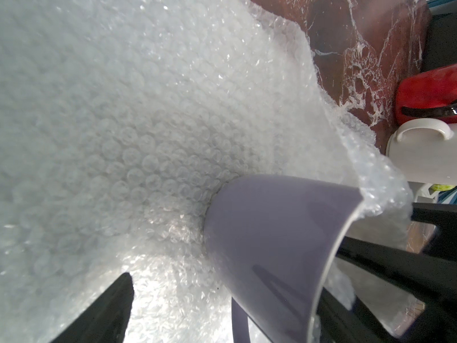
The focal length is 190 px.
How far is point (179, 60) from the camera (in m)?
0.116
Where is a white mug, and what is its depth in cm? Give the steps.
Pixel: (430, 149)
Edge pixels: (427, 183), (433, 118)
Span in pixels = √((433 − 427)² + (183 − 118)²) = 65 px
Actual span ≈ 9.4 cm
Distance from the camera = focal length × actual span ÷ span in pixels = 190 × 9.4 ÷ 65 = 27.5 cm
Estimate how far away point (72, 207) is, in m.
0.095
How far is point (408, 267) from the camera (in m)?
0.082
